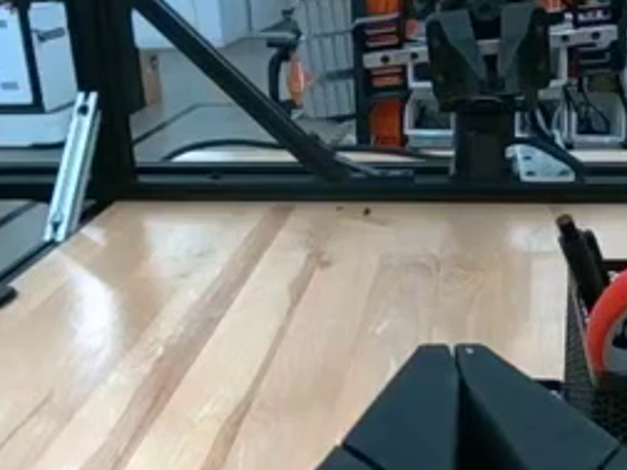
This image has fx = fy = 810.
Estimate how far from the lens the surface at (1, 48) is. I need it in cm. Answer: 397.1
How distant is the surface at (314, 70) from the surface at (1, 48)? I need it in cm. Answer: 193.0
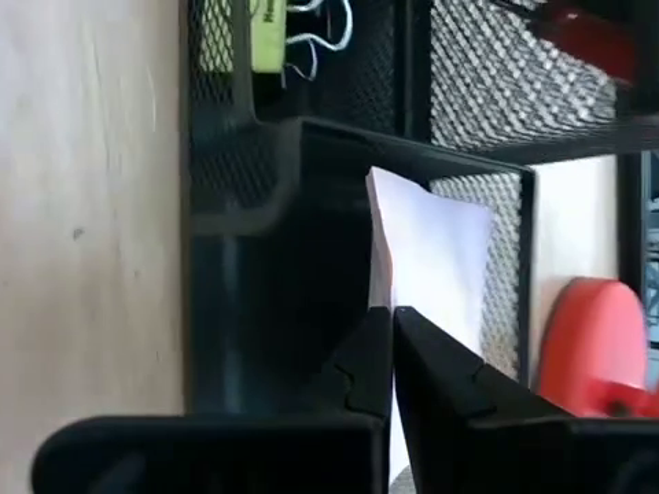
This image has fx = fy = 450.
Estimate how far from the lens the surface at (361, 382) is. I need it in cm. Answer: 6.7
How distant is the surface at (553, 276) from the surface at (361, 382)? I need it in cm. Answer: 26.7
